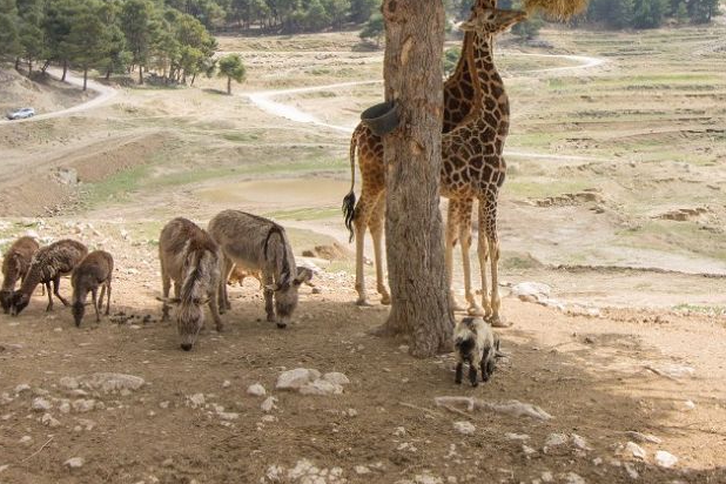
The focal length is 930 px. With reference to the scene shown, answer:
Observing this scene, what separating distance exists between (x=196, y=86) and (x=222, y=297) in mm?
58607

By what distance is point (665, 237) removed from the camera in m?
23.4

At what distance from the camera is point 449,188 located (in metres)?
10.3

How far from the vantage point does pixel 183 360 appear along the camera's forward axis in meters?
8.05

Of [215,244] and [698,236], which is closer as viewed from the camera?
[215,244]

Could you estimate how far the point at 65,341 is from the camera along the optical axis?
8.53m

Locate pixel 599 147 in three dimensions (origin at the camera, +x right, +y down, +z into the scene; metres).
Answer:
(12.63, -5.02, 48.62)

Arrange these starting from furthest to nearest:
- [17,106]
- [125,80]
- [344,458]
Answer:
[125,80], [17,106], [344,458]

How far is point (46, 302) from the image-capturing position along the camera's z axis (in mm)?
10382

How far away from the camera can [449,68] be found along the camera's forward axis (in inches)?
2388

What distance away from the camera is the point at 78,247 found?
388 inches

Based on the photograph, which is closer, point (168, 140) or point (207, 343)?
point (207, 343)

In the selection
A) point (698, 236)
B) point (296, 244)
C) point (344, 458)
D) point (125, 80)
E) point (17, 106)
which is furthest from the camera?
point (125, 80)

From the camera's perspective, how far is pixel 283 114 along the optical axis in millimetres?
55182

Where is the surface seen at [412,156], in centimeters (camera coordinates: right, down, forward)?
(45, -76, 828)

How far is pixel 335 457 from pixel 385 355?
7.01 ft

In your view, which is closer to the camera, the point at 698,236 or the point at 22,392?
the point at 22,392

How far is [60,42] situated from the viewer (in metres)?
56.2

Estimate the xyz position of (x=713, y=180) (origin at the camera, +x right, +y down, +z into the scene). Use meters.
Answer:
(13.53, -2.34, 34.69)

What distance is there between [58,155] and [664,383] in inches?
1289

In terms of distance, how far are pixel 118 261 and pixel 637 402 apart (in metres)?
8.41

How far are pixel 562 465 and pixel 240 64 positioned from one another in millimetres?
60448

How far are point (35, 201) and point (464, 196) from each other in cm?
2286
